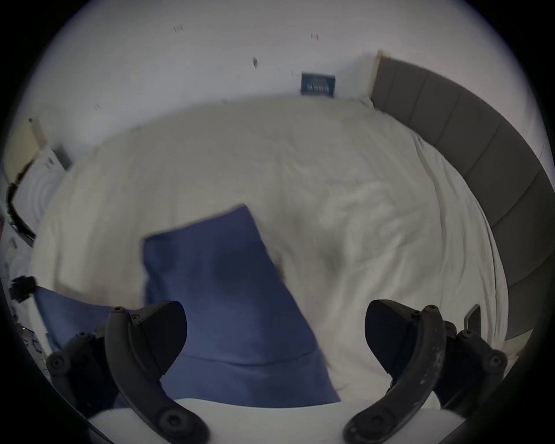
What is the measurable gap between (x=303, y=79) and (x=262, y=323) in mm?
922

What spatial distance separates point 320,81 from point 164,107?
801 mm

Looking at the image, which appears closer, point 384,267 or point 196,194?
point 384,267

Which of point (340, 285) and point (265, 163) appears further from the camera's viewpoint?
point (265, 163)

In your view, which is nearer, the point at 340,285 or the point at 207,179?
the point at 340,285

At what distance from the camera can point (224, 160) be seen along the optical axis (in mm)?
309

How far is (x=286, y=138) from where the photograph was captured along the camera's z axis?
352 mm

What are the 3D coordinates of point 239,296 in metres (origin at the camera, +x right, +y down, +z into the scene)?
(-0.044, 0.085, 0.172)

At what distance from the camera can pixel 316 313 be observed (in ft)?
0.534

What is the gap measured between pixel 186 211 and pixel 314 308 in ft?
0.762

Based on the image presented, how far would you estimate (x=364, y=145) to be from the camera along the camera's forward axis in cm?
33.8

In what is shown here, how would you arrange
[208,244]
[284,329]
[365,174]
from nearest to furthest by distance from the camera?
[284,329]
[208,244]
[365,174]

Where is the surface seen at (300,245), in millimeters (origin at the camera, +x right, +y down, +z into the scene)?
(29, 29, 207)

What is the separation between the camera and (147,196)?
0.856 feet

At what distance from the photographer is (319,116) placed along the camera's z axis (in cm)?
43.6

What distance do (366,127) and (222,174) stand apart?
0.440m

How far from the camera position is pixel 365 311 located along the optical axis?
16.0 centimetres

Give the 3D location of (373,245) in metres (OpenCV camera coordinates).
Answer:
(0.135, 0.032, 0.203)

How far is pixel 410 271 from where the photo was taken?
0.180 metres

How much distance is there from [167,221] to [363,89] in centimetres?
102.6

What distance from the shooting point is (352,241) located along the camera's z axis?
0.682ft

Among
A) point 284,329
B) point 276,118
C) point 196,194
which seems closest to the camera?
point 284,329

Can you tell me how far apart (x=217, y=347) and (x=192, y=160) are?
0.352 meters
